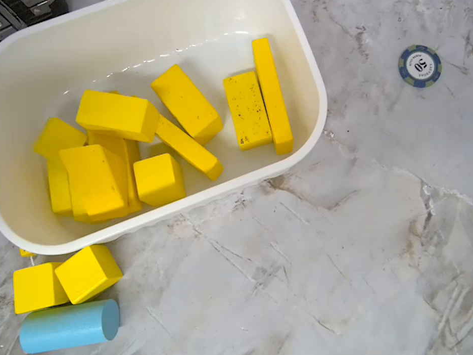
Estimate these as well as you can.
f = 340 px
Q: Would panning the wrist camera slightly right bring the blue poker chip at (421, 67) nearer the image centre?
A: yes
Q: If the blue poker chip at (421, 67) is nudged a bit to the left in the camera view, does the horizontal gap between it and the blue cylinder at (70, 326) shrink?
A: yes
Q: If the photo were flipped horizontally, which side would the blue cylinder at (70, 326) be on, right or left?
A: right
